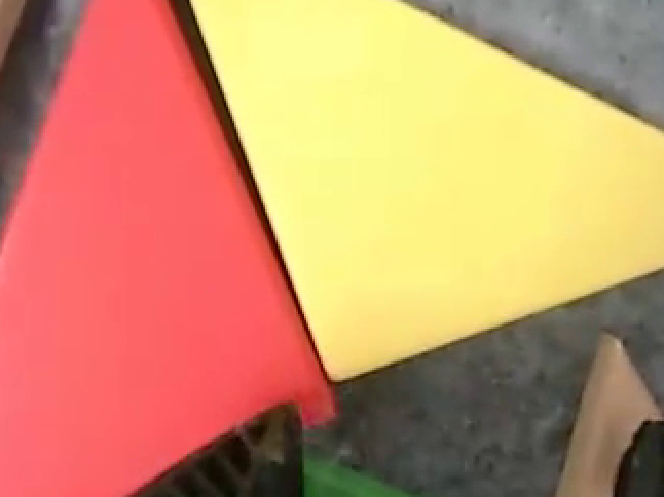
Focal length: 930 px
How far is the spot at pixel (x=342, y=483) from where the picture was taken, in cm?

12.4 cm

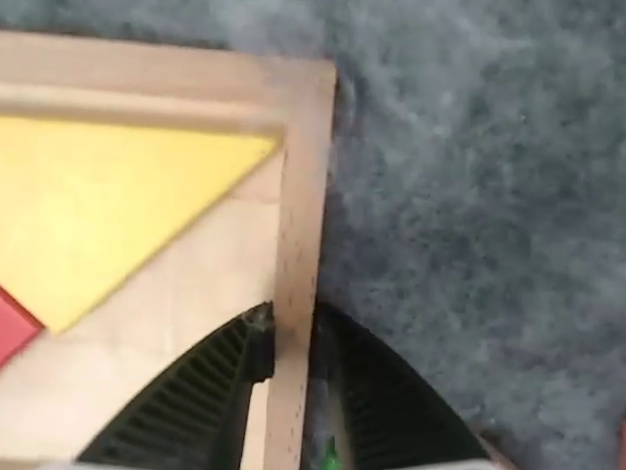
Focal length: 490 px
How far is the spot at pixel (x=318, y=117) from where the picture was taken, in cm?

10.7 cm

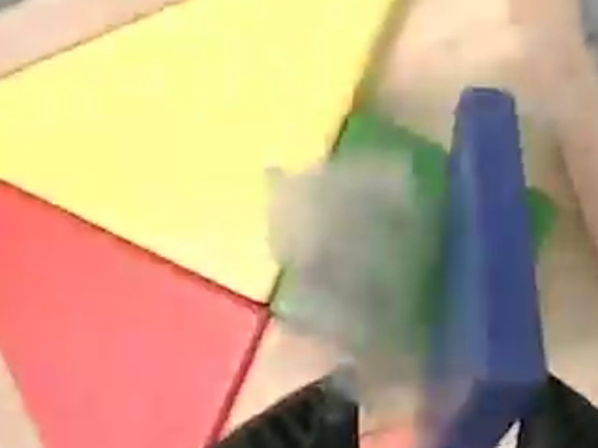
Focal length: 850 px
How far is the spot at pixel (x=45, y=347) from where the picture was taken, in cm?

15.8 cm

